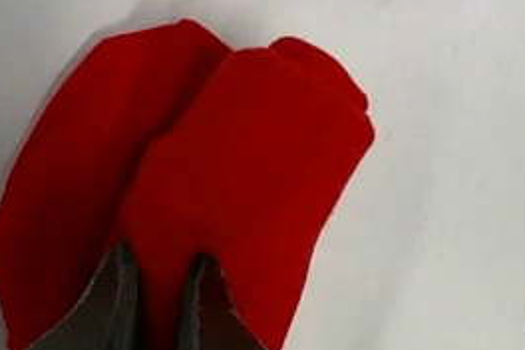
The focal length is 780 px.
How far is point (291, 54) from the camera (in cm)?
16.8
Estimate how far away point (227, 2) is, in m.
0.184
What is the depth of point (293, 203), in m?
0.149
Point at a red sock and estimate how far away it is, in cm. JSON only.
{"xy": [140, 78], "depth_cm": 15.9}
